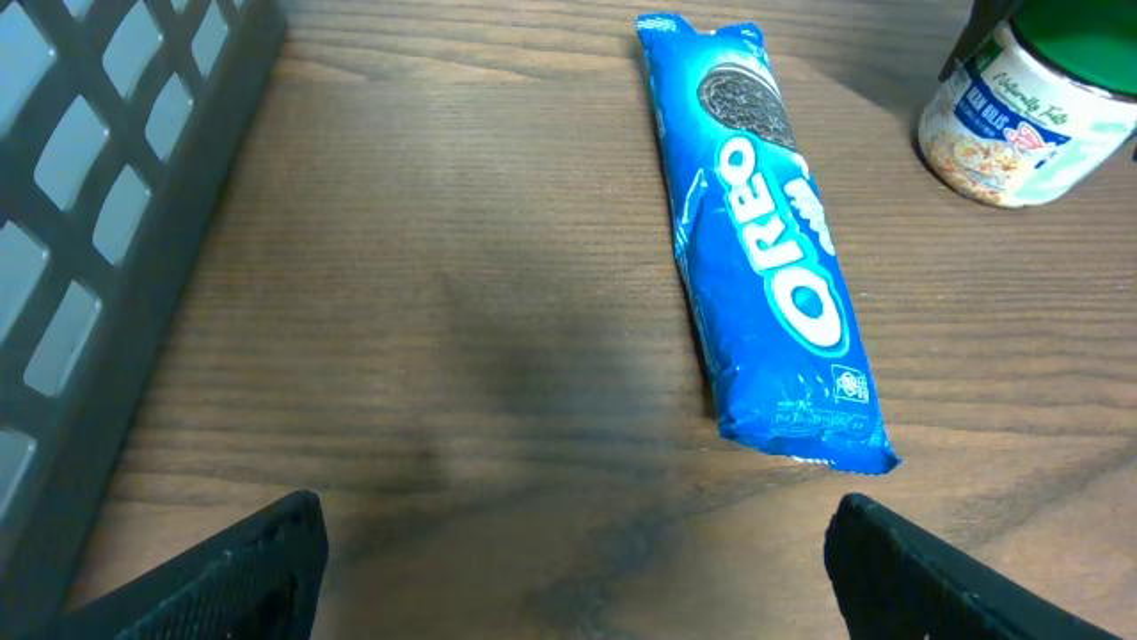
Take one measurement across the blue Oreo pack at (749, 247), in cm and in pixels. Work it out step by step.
Physical size ≈ 5.1 cm
Endpoints: (681, 268), (825, 225)
Size in pixels = √((825 - 681)² + (268 - 225)²) = 150 px
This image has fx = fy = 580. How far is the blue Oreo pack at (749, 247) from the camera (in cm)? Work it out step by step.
Distance from the camera = focal length × physical size / size in pixels = 580 × 5.1 / 150 = 19.7 cm
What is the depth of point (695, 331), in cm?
20.7
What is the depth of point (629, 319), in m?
0.21
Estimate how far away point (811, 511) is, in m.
0.18
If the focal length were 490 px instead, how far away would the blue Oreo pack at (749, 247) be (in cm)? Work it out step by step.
Distance from the camera = focal length × physical size / size in pixels = 490 × 5.1 / 150 = 16.7 cm
